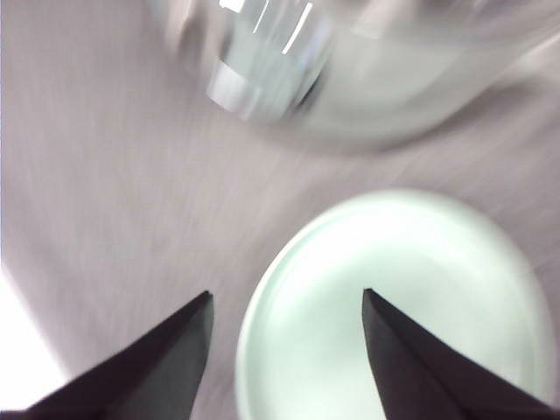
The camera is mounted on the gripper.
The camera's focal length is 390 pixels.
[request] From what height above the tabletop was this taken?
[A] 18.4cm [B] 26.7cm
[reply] [B]
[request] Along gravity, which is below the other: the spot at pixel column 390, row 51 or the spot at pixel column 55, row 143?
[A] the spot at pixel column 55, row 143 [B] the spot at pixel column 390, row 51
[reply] [A]
